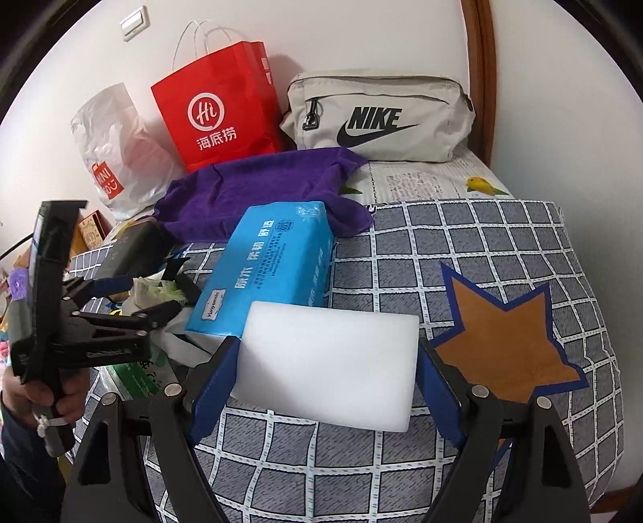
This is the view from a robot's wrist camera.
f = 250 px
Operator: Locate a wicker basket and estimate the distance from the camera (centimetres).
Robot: There isn't a wicker basket in this view.
Operator: Identify whichever of the point at (254, 454) and the white sponge block lies farther from the camera.
Robot: It would be the point at (254, 454).
Operator: Find the checked quilt. Give the pixel, then the depth in centimetres.
Robot: (462, 241), 24.1 cm
Operator: What distance separates the point at (160, 301) from the camera?
Robot: The depth is 18.3 cm.
